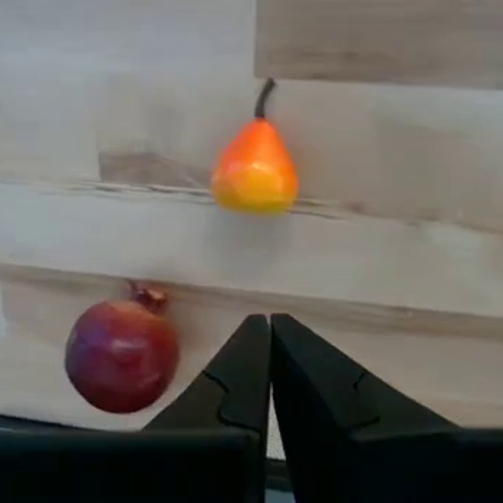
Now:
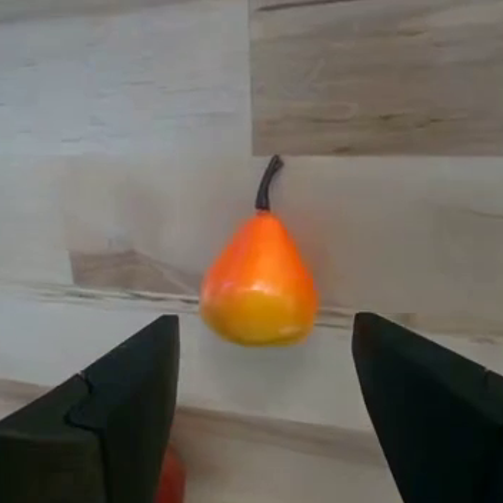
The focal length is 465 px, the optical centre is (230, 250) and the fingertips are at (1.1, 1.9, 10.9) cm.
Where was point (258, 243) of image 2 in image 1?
[257, 139]
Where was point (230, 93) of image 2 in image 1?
[239, 28]
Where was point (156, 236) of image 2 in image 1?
[171, 140]
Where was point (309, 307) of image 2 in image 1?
[292, 186]
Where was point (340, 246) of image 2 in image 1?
[314, 150]
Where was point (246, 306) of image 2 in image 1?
[249, 179]
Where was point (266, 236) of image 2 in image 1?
[263, 135]
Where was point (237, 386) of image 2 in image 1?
[232, 261]
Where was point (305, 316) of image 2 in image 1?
[289, 194]
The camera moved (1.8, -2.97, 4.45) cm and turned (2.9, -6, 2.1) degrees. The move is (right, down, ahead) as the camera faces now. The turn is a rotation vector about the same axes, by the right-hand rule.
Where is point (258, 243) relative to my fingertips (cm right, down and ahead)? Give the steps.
Same point in image 1: (257, 139)
Lens distortion: small
Corrected for the turn = (257, 139) rotated by (-2.9, 6, -2.1) degrees = (302, 161)
Shift in y = 161 - 243 = -82 px
Pixels from centre = 161 - 250 = -89 px
Depth = (focal length * move down - pixels from centre * move ahead) / shift = (465 * (-2.97) - (-89) * 4.45) / (-82) = (-1381.05 - (-396.05)) / (-82) = -985 / (-82) = 12.0 cm
Right of the camera = (x - centre x) * depth / focal length = (258 - 230) * 12.0 / 465 = 0.7 cm
Down from the camera = (y - centre y) * depth / focal length = (243 - 250) * 12.0 / 465 = -0.2 cm
Offset = (right, down, depth) - fingertips = (0.7, -0.2, 12.0) - (1.1, 1.9, 10.9) = (-0.4, -2.1, 1.1) cm
Would the fingertips close on that exact spot? no
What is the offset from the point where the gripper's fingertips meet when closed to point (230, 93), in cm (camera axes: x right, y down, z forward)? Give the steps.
Same point in image 1: (239, 28)
Lens distortion: small
Corrected for the turn = (239, 28) rotated by (-2.9, 6, -2.1) degrees = (280, 54)
Shift in x = 280 - 230 = 50 px
Pixels from centre = 280 - 230 = 50 px
Depth = (focal length * move right - pixels from centre * move ahead) / shift = (465 * 1.8 - 50 * 4.45) / 50 = (837 - 222.5) / 50 = 614.5 / 50 = 12.3 cm
Right of the camera = (x - centre x) * depth / focal length = (230 - 230) * 12.3 / 465 = 0.0 cm
Down from the camera = (y - centre y) * depth / focal length = (93 - 250) * 12.3 / 465 = -4.2 cm
Offset = (right, down, depth) - fingertips = (0.0, -4.2, 12.3) - (1.1, 1.9, 10.9) = (-1.1, -6.1, 1.4) cm
Would the fingertips close on that exact spot? no
